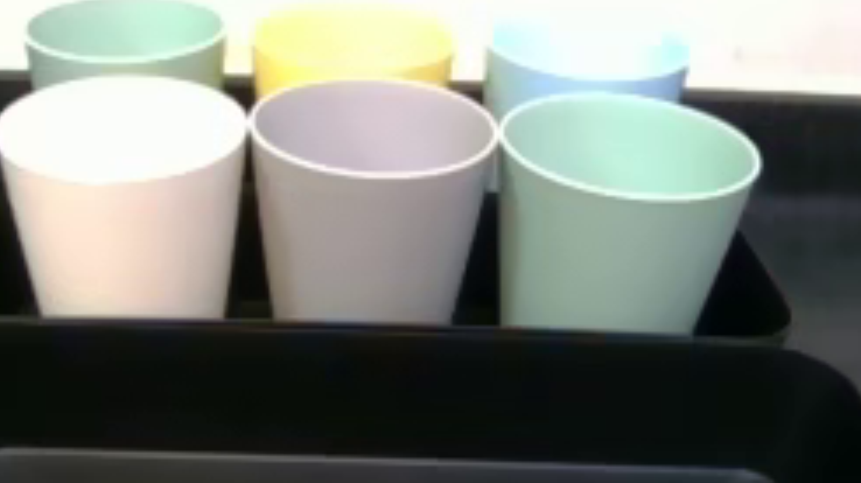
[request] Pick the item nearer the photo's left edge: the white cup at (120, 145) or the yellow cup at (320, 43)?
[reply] the white cup
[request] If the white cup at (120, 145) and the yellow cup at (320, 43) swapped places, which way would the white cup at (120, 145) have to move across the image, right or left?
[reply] right
